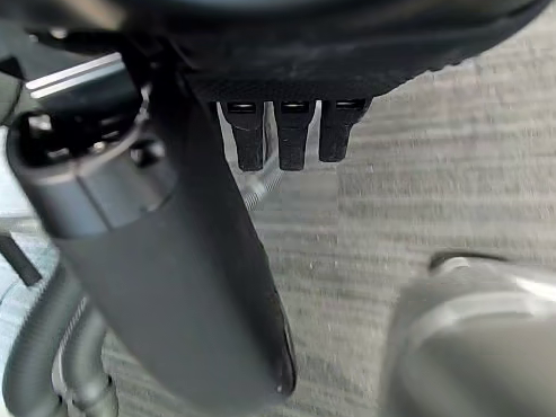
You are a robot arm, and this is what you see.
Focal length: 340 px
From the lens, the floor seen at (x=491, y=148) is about 56.9 centimetres away.
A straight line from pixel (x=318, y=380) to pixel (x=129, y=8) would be 71.3 centimetres long.
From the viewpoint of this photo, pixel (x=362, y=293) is 63.8 centimetres away.
